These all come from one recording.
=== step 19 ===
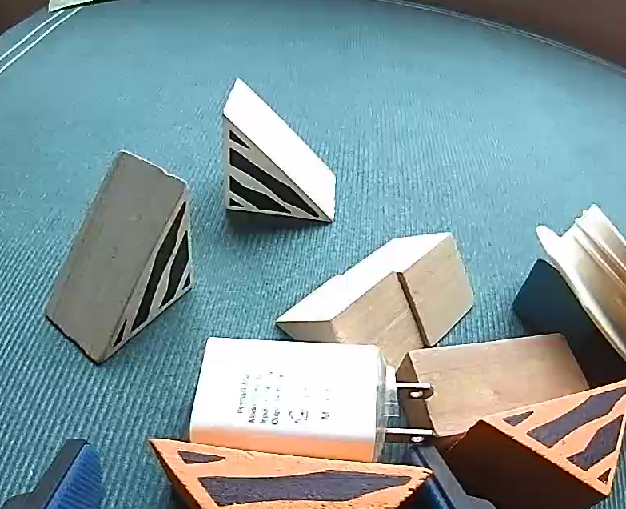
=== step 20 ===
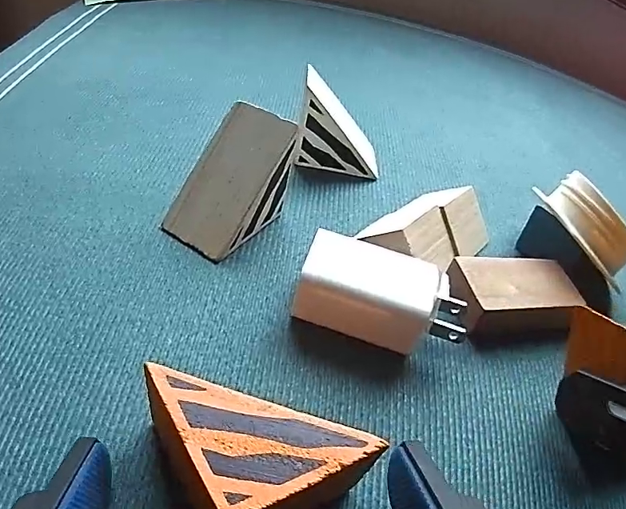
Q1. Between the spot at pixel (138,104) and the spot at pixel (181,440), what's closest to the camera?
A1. spot at pixel (181,440)

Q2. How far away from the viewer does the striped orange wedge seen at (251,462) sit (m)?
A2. 0.092

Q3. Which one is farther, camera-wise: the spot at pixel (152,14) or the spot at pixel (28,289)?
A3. spot at pixel (152,14)

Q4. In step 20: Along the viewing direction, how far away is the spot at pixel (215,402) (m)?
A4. 0.102

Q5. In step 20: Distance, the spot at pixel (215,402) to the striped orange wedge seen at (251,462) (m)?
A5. 0.017

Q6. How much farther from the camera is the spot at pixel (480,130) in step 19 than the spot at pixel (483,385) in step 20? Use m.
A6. 0.104

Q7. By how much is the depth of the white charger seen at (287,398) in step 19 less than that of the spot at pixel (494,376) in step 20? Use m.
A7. 0.054

